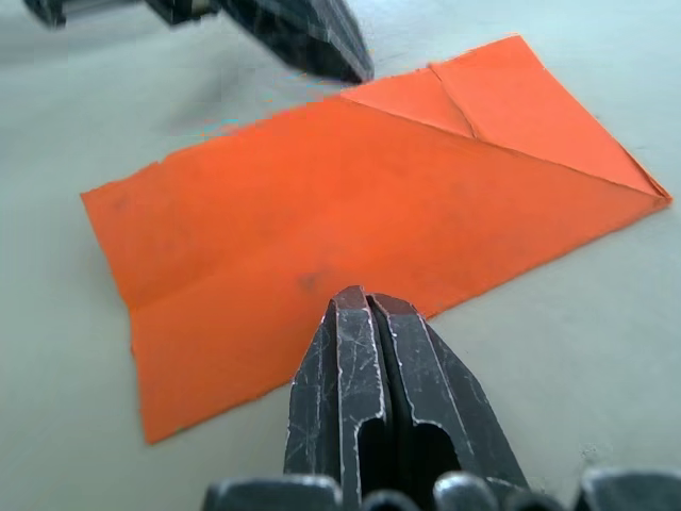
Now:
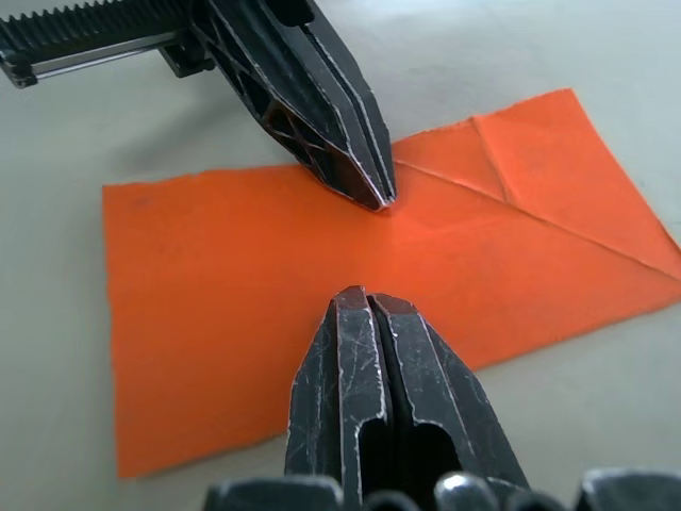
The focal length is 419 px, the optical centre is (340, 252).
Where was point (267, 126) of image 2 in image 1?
moved
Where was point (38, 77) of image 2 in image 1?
moved
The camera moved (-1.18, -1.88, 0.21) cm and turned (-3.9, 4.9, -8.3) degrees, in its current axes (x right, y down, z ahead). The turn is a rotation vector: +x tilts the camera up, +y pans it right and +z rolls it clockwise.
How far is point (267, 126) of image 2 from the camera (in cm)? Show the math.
In image 1: it moved, so can't triangulate
Estimated depth ≈ 11.5 cm
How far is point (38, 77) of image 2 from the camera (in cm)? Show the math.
In image 1: it moved, so can't triangulate
Estimated depth ≈ 10.2 cm
